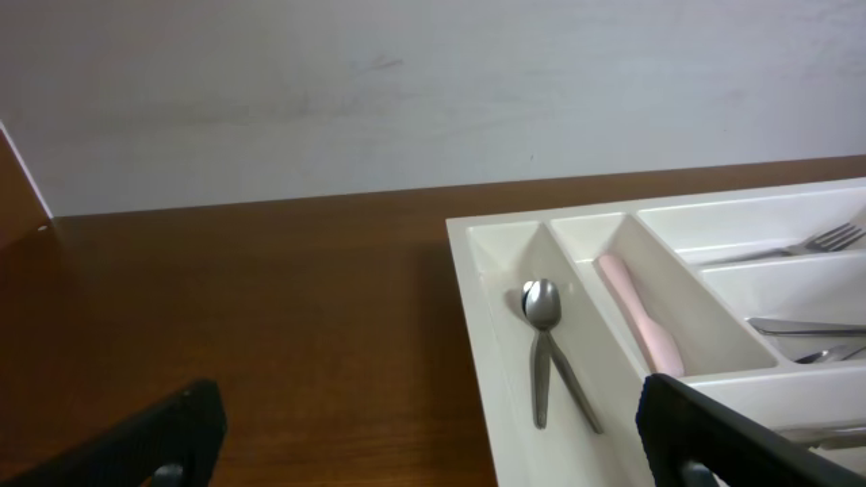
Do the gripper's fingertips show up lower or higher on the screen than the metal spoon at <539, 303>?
lower
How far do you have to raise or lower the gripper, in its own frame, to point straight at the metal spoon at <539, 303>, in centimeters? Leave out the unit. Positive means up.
-12.8
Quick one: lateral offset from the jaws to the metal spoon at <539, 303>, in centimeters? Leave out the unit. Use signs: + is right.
+8.6
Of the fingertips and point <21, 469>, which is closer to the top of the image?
the fingertips
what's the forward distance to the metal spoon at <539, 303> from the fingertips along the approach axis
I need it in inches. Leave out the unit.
9.1
